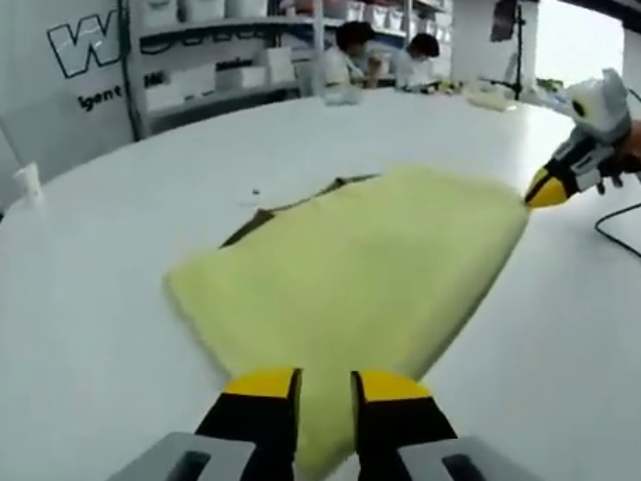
> Work out how far pixel (527, 265) is from the camera's viewpoint. Round it.
Somewhere near 24 cm.
> Please compute the straight-line distance between the yellow garment at (352, 260) and pixel (423, 129). Round it.
roughly 53 cm
> Next: the yellow garment at (352, 260) or pixel (257, 90), which is closer to the camera?
The yellow garment at (352, 260), it seems.
> Answer this for the image: pixel (344, 43) closer to the camera than pixel (423, 129)? (Y/N)
N
> Looking at this photo, what's the depth of pixel (482, 237)? Round it.
25 cm.
> Which one is closer up, pixel (175, 122) or pixel (268, 226)?
Pixel (268, 226) is nearer the lens.
> How much distance lies between pixel (344, 43) and pixel (268, 226), point to point? Round it.
Estimated: 178 cm.
